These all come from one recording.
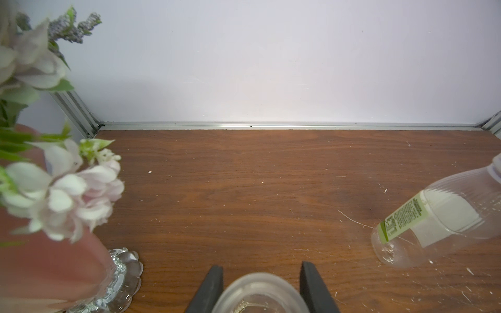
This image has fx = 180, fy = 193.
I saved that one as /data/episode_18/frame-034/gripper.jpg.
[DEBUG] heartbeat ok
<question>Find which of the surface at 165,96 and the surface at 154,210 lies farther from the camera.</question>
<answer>the surface at 165,96</answer>
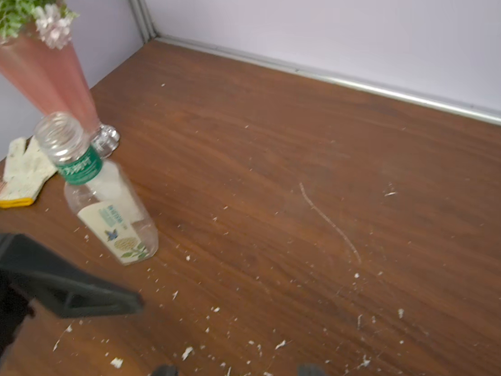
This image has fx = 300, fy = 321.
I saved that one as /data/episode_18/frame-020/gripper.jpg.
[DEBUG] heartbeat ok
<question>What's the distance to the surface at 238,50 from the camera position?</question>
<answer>approximately 695 mm</answer>
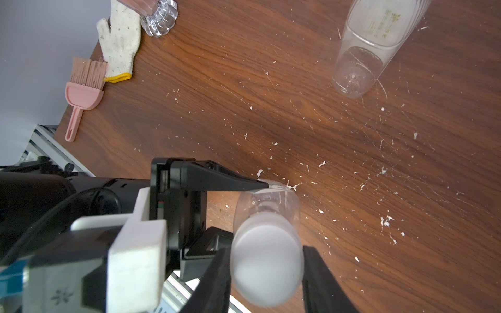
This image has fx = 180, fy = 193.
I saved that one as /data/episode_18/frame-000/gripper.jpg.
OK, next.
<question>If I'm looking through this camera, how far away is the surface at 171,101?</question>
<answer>approximately 373 mm</answer>
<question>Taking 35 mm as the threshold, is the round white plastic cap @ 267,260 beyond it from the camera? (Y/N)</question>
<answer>Y</answer>
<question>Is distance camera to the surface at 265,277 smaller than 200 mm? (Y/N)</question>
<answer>Y</answer>
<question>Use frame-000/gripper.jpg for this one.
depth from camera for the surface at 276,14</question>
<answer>approximately 345 mm</answer>
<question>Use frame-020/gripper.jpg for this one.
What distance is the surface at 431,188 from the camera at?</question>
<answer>approximately 460 mm</answer>
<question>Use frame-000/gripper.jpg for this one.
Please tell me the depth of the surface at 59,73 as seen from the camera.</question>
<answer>approximately 432 mm</answer>
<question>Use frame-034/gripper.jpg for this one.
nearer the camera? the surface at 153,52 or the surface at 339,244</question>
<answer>the surface at 339,244</answer>
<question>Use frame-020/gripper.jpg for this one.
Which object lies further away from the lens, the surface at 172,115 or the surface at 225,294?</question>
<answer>the surface at 172,115</answer>
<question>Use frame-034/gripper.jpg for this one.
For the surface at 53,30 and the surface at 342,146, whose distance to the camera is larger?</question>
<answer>the surface at 342,146</answer>
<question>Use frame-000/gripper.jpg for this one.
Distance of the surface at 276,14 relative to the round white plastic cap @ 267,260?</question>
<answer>approximately 405 mm</answer>
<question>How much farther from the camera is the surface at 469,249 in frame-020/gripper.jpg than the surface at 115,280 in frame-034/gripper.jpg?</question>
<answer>175 mm</answer>
